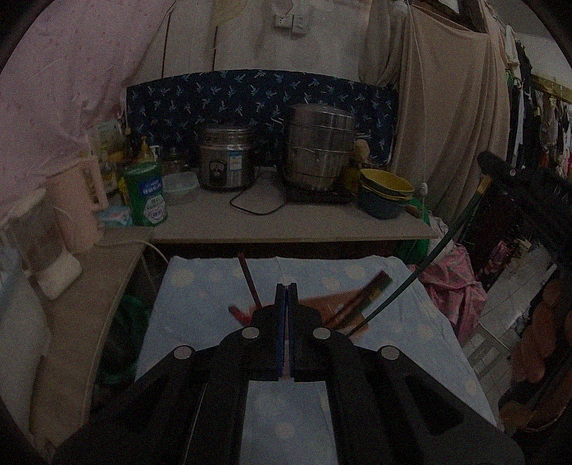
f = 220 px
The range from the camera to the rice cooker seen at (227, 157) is 30 in.
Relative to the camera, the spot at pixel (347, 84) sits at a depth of 36 in.
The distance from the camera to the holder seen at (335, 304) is 12 in.
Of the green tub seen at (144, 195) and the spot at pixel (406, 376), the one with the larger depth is the green tub seen at (144, 195).
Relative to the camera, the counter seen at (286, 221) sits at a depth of 28 in.
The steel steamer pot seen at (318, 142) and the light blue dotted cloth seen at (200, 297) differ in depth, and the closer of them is the light blue dotted cloth.
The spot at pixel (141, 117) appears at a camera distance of 33 in.
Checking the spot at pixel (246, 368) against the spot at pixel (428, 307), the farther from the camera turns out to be the spot at pixel (428, 307).
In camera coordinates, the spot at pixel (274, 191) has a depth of 36 in.
